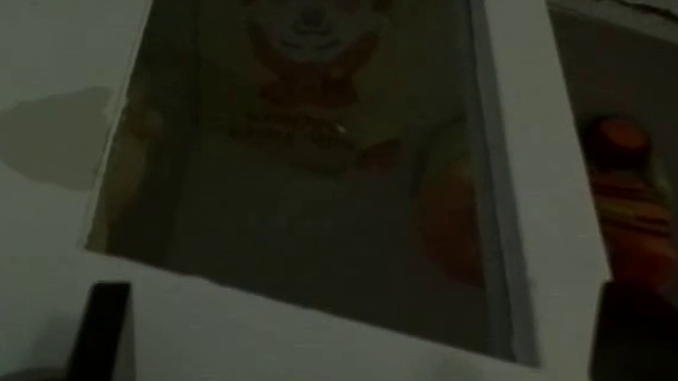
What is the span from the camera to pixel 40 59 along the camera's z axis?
0.193 m

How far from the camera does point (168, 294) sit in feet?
0.541

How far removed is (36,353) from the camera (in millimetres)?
148

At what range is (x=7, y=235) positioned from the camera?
162mm

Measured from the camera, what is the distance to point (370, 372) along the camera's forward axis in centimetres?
17.1

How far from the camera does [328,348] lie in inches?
6.72

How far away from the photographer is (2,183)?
0.169 meters
